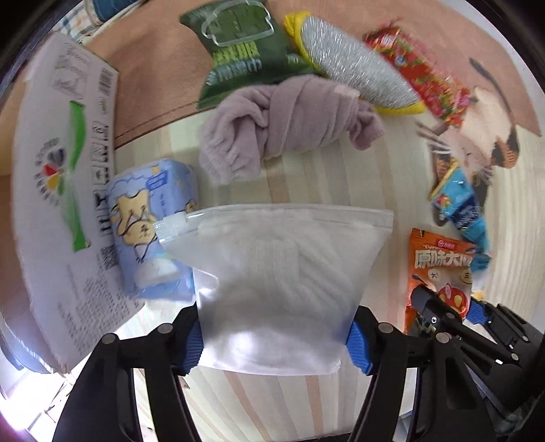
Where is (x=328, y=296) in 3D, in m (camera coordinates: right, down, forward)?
(0.025, 0.030, 0.091)

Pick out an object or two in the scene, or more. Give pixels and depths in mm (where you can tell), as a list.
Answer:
- striped mat (340,176): 172 mm
- red packet (419,71)
- green pouch (245,50)
- frosted zip bag (282,272): 89 mm
- mauve knotted towel (282,125): 120 mm
- blue tissue pack (150,227)

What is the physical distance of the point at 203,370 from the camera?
0.218 m

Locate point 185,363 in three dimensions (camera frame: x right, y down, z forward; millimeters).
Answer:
(-34, 51, 63)

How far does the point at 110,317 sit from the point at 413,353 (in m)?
0.227

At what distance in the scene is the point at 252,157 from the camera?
0.124m

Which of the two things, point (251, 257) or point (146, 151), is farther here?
point (146, 151)

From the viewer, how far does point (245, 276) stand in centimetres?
9.0

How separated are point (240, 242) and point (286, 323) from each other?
0.145ft

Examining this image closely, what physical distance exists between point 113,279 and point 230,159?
0.512 feet

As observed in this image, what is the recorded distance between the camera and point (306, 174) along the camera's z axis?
0.174 m

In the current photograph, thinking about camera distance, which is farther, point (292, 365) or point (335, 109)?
point (335, 109)

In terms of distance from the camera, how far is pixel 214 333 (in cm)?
9.4

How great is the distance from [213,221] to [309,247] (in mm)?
43

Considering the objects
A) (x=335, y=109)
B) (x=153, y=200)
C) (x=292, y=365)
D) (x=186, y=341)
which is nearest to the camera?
(x=186, y=341)

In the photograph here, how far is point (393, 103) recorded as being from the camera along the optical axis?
116 millimetres

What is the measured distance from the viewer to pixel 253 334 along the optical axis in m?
0.093

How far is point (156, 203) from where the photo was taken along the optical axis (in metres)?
0.148
